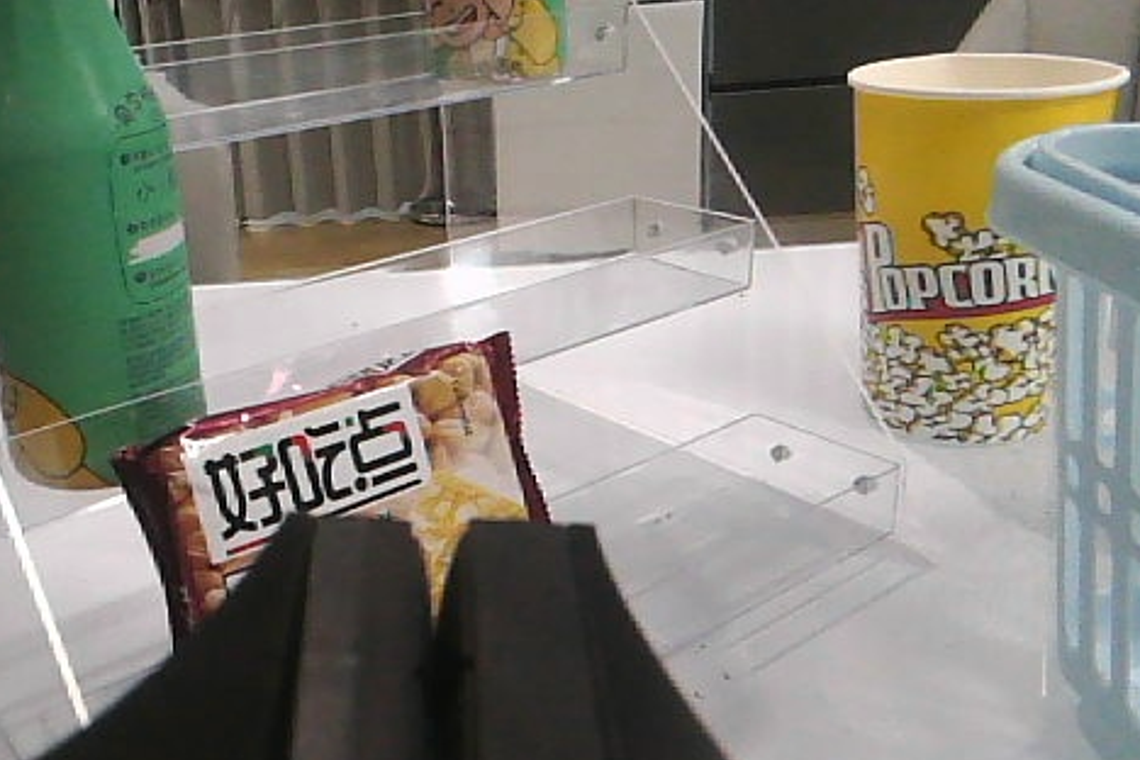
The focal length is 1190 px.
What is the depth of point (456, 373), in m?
0.40
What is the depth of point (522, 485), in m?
0.41
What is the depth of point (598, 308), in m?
0.49
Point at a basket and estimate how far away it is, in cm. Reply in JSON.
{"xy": [1116, 198], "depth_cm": 30.6}
